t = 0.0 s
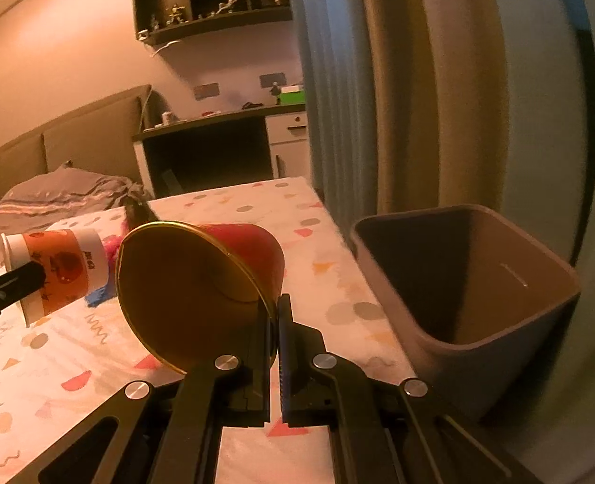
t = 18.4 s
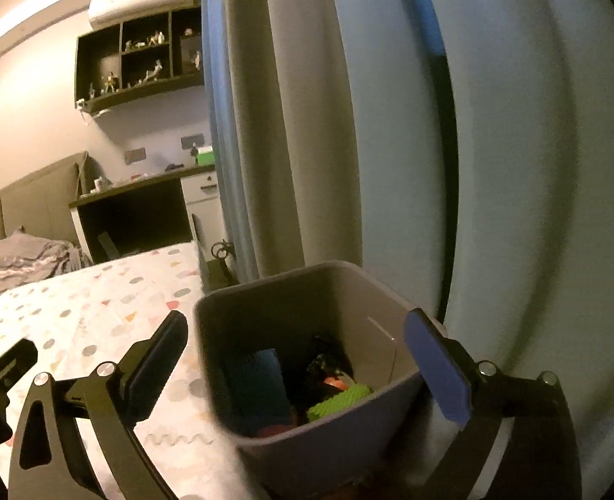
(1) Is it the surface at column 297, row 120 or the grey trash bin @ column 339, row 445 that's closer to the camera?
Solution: The grey trash bin @ column 339, row 445 is the nearer one.
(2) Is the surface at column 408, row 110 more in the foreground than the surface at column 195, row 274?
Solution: Yes.
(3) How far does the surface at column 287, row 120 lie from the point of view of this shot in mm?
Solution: I'd say 350 mm.
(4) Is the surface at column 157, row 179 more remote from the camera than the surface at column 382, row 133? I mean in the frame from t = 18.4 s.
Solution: Yes.
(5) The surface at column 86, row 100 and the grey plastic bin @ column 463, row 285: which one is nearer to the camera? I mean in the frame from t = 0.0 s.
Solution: Closer: the grey plastic bin @ column 463, row 285
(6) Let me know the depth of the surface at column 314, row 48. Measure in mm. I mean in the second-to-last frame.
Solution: 908 mm, roughly.
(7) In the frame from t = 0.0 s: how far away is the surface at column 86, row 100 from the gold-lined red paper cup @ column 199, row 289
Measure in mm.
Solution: The distance is about 2271 mm.
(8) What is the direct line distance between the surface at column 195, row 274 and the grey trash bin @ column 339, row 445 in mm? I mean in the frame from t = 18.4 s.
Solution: It comes to 408 mm.
